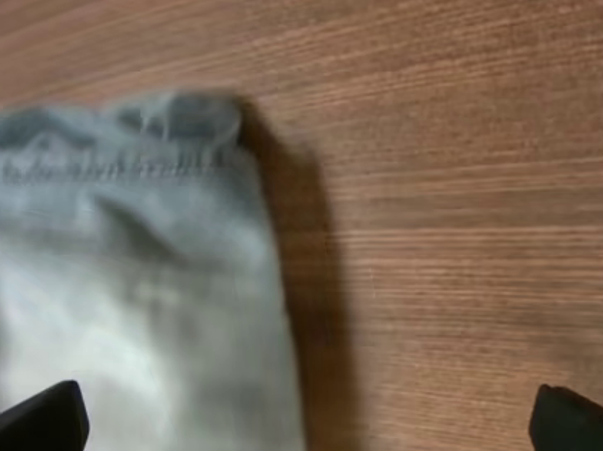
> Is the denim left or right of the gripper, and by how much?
left 134 millimeters
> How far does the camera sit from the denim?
251 millimeters
